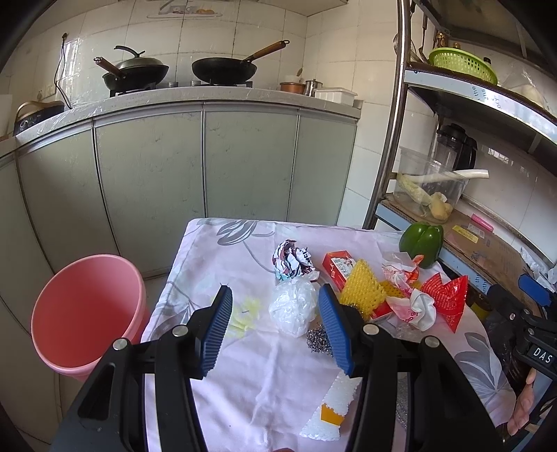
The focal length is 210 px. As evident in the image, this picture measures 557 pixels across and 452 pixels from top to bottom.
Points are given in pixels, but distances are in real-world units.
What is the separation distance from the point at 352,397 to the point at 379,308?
0.423 ft

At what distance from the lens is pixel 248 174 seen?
2.736ft

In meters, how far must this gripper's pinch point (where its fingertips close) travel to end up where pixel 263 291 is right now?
0.165

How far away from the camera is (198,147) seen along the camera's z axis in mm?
677

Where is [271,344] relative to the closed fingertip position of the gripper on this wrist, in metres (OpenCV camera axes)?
(-0.007, 0.087, 0.090)

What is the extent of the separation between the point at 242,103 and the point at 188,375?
2.640 ft

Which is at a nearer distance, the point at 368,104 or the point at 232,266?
the point at 232,266

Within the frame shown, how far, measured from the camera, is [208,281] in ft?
0.956

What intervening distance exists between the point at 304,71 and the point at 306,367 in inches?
62.85

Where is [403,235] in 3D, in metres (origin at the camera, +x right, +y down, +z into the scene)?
(0.255, -0.001, 0.379)

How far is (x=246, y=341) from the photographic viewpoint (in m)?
0.221

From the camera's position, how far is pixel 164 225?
0.755m

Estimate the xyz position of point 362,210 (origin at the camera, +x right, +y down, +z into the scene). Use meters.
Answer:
(0.465, -0.141, 1.097)

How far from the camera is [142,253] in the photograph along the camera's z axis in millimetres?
759

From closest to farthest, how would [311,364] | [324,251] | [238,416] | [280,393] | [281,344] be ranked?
1. [238,416]
2. [280,393]
3. [311,364]
4. [281,344]
5. [324,251]

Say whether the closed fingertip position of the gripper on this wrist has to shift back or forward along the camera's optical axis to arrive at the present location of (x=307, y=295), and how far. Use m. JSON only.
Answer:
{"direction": "forward", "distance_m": 0.085}

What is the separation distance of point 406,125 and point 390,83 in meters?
0.236

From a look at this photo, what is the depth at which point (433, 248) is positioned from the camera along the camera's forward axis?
0.326 metres

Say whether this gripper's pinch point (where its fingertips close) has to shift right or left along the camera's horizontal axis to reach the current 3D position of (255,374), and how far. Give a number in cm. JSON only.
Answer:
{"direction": "left", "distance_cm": 2.2}

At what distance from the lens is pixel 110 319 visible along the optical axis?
0.312 meters

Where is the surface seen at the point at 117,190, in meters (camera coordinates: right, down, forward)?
(-0.556, -0.160, 0.588)

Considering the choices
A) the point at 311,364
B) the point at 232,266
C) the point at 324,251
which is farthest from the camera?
the point at 324,251

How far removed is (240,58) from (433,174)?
122.7 centimetres

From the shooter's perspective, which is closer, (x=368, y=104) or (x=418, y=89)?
(x=418, y=89)

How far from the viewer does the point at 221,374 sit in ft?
0.593

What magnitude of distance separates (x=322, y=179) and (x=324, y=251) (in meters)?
0.754

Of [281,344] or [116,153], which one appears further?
[116,153]
